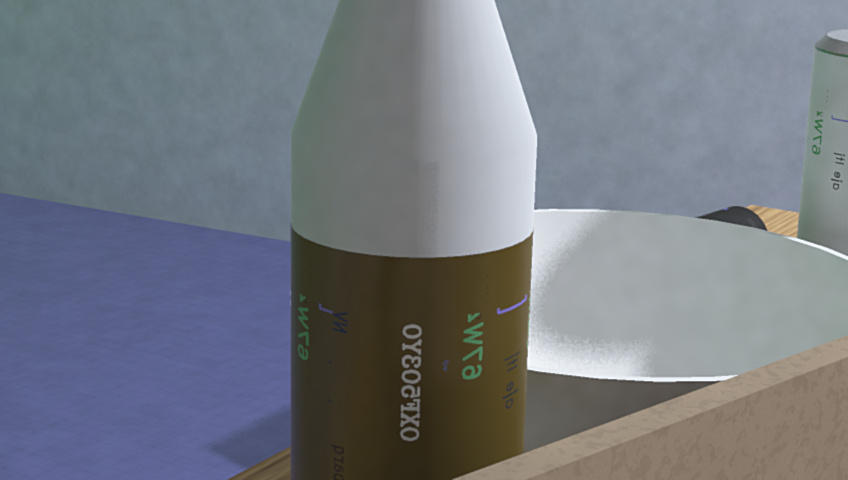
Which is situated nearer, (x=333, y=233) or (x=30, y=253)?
(x=333, y=233)

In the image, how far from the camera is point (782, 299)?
578 mm

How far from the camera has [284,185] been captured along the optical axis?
3.530m

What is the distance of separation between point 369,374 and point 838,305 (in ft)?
0.789

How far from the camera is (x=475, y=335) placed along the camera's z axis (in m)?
0.374

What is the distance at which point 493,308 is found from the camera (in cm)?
37.6

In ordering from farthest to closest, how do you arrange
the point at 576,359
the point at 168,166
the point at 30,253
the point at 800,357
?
the point at 168,166 → the point at 30,253 → the point at 576,359 → the point at 800,357

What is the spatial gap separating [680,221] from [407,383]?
25.8cm

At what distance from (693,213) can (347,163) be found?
2802mm

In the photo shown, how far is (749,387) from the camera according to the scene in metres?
0.401

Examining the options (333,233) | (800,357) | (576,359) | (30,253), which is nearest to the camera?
(333,233)

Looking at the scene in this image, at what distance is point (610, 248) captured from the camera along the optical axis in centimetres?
61.2

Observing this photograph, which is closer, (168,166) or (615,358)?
(615,358)

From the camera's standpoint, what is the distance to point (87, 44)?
12.094 ft

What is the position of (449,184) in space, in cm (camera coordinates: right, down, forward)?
(0.6, -1.3, 36.1)

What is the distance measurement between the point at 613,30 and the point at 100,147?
131.7 centimetres

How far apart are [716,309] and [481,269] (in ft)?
0.801

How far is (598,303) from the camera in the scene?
60.7cm

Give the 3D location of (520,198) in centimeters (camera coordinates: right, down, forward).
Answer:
(2.3, -1.0, 37.6)

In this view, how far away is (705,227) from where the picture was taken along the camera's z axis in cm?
60.3

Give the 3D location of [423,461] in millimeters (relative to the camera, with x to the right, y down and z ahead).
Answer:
(0, 53, 379)

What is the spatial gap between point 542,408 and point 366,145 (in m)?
0.122

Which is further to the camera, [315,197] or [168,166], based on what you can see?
[168,166]
